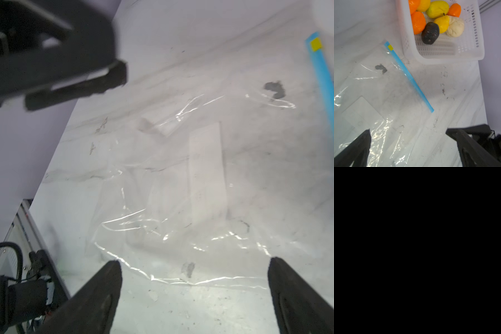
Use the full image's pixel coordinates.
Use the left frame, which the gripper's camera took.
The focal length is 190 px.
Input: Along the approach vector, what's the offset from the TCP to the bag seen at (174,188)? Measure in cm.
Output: 18 cm
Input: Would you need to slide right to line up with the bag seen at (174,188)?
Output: Nope
